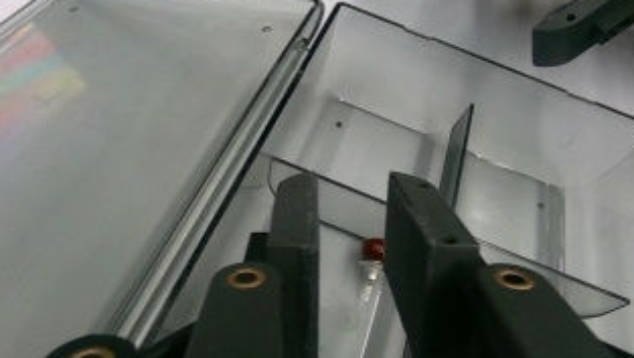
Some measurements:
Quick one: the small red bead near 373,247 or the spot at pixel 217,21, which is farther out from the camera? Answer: The spot at pixel 217,21
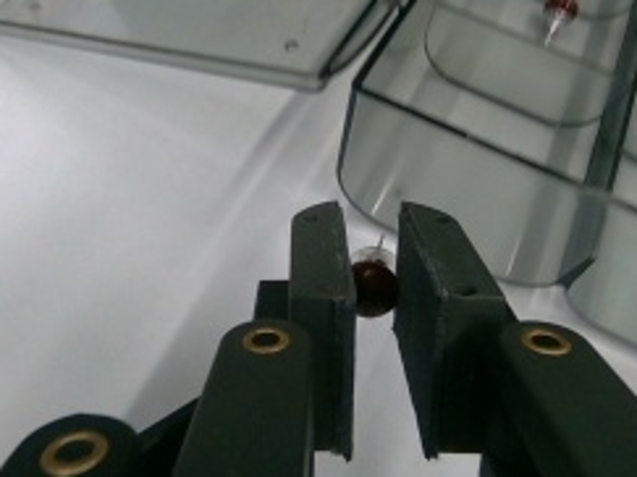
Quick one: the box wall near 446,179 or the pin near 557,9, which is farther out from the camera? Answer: The pin
